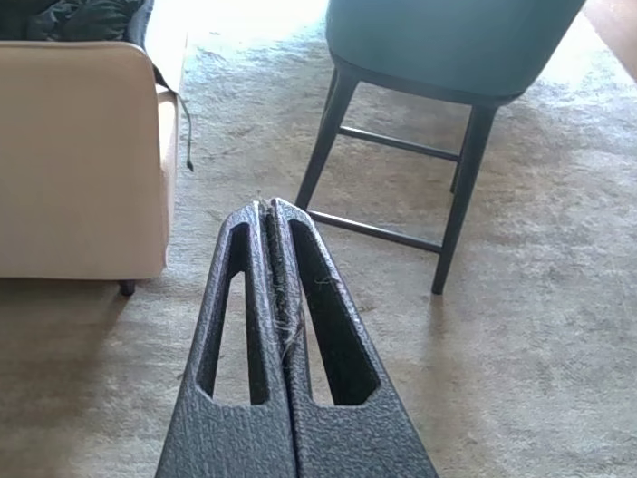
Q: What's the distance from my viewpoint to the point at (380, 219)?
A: About 1.58 metres.
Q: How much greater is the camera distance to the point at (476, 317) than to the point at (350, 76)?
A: About 0.30 metres.
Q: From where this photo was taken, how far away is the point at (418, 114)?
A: About 1.90 metres.
